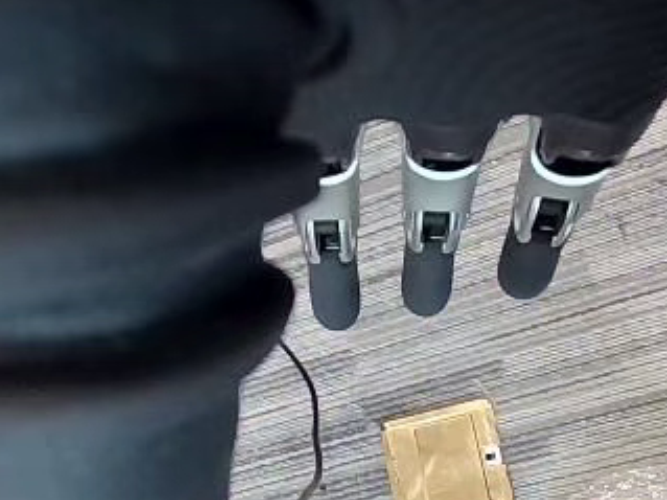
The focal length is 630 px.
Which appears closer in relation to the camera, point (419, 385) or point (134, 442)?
point (134, 442)

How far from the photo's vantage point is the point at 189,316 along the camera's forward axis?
5.3cm

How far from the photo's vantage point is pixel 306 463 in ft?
2.053

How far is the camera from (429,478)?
0.546 m

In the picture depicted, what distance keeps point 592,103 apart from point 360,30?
32mm

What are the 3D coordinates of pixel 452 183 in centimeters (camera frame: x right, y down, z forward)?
(2.6, -1.4, 14.2)

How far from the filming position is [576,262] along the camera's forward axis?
1.911 ft

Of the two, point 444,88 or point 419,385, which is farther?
point 419,385

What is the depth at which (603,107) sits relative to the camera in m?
0.075

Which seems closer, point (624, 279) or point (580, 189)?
point (580, 189)

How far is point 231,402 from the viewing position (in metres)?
0.060

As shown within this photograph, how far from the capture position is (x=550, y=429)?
1.798ft

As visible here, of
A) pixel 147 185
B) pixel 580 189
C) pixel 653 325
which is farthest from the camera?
pixel 653 325

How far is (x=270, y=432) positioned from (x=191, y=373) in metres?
0.627

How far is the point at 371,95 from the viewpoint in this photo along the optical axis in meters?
0.066

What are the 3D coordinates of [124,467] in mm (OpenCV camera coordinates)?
(-17, 18, 51)

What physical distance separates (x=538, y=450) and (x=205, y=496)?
55.0cm

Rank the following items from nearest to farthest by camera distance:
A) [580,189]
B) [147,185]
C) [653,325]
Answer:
[147,185] < [580,189] < [653,325]

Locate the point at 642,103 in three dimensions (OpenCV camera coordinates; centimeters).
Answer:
(3.7, -1.7, 7.6)

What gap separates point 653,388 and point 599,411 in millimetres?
52

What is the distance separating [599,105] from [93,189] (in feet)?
0.183

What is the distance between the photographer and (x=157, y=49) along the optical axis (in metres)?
0.045

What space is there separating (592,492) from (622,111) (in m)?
0.539
